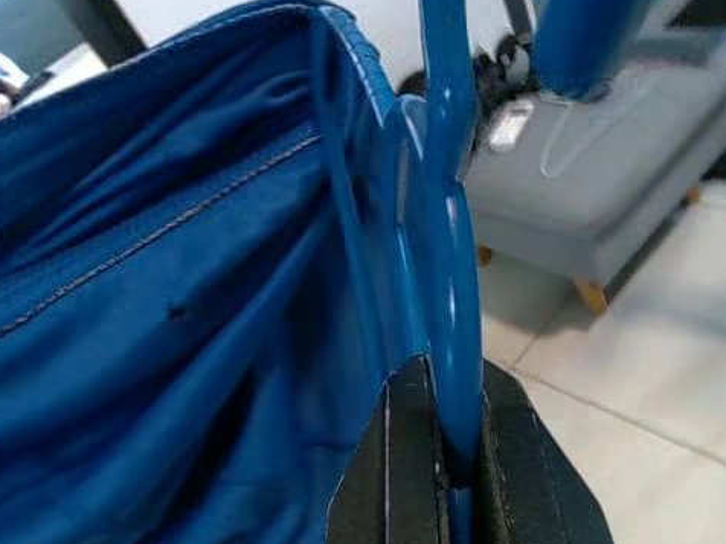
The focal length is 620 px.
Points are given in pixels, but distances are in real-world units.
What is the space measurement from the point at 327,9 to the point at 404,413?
147 mm

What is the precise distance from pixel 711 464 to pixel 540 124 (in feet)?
1.960

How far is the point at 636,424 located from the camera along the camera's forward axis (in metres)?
0.945

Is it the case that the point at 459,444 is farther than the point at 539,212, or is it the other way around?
the point at 539,212

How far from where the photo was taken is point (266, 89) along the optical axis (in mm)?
195

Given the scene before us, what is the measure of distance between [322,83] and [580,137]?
87.8cm

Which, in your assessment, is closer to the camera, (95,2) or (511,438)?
(511,438)

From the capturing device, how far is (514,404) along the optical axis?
83 millimetres

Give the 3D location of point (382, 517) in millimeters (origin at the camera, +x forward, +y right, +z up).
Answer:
(68, 2, -27)

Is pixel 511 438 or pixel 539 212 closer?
pixel 511 438

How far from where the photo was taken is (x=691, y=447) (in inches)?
35.12

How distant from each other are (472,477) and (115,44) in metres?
1.060

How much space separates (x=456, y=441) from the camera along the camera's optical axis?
3.12 inches

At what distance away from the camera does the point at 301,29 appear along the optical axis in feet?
0.630

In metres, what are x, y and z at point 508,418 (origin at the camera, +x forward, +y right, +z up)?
(0.079, 0.019, -0.019)

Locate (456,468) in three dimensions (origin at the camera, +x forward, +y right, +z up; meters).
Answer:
(0.079, 0.012, -0.025)

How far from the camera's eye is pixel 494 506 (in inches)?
2.71

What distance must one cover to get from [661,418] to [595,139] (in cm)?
45.0

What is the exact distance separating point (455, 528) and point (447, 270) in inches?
1.28

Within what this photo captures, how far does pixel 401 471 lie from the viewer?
0.073 metres

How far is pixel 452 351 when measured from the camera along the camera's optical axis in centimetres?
7.9
